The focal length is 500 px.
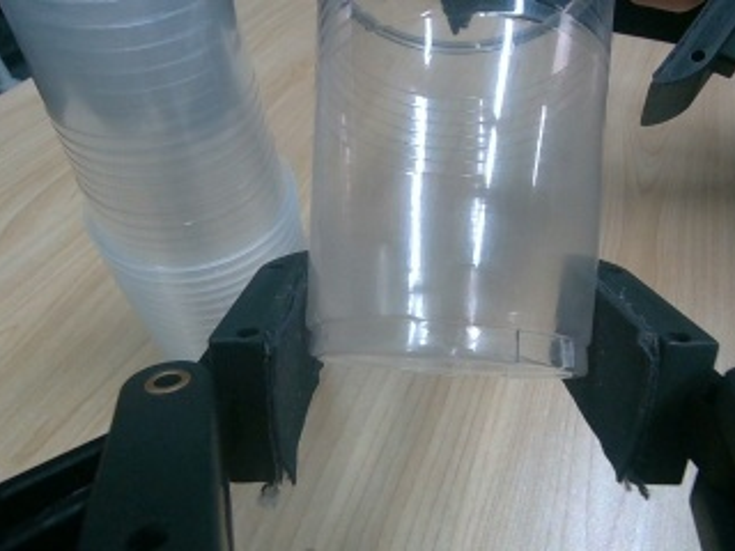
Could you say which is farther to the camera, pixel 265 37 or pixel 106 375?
pixel 265 37

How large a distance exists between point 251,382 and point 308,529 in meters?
0.140

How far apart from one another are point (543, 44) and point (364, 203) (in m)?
0.037

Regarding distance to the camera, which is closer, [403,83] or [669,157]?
[403,83]

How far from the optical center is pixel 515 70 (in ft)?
0.248

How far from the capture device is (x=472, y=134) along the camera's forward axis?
0.250 feet

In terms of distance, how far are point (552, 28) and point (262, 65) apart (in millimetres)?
400

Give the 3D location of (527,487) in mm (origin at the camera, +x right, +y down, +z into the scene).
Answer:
(64, 85, 195)

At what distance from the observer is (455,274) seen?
7.5 centimetres

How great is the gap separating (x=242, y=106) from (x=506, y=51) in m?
0.092

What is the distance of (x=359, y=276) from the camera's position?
0.080 m

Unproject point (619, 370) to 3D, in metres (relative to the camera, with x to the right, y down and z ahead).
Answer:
(0.041, 0.015, 0.078)

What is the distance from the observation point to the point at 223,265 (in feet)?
0.521

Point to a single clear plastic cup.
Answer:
(458,196)

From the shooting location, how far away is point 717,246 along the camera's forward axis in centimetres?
27.8

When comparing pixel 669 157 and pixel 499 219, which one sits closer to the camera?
pixel 499 219

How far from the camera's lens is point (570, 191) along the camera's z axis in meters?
0.079

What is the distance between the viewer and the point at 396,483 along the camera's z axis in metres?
0.199
